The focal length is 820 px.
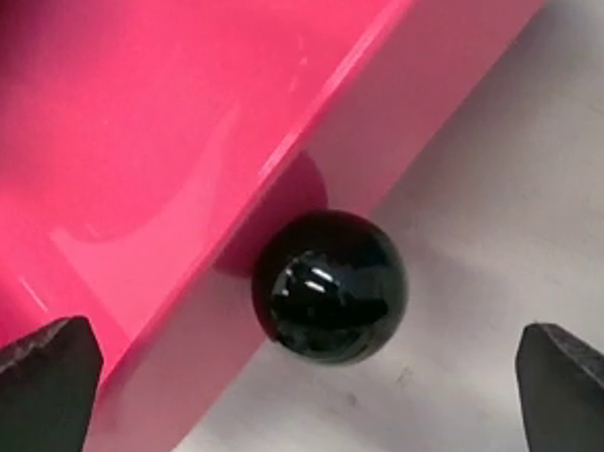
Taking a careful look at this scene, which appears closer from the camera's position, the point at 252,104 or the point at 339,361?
the point at 339,361

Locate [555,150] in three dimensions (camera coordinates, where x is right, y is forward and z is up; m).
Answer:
(0.068, 0.216, 0.020)

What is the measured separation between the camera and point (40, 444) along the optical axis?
12.6 cm

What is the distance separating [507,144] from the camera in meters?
0.22

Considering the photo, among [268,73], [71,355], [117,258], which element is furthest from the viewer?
[117,258]

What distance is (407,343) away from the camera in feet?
0.78

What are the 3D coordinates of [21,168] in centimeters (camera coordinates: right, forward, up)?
(-7.9, 23.2, 1.6)

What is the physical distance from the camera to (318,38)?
0.19m

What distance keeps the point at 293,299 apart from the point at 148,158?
7.9cm

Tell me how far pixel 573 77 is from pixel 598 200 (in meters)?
0.03

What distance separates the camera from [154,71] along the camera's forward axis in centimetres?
21.3

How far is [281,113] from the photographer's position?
0.20 metres

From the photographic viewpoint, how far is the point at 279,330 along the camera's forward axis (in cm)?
15.8

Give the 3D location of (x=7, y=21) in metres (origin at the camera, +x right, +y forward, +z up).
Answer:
(-0.082, 0.232, 0.057)

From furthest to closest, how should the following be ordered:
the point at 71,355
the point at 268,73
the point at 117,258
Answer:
the point at 117,258 > the point at 268,73 > the point at 71,355

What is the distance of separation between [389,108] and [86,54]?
101 mm

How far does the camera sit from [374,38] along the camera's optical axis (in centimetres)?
14.0

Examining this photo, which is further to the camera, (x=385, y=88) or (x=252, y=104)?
(x=252, y=104)

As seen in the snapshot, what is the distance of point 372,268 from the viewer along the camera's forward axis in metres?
0.15

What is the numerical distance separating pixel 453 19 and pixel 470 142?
8.5 centimetres

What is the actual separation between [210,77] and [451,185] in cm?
7.5

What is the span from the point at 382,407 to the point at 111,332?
0.08 metres

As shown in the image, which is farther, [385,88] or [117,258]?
[117,258]
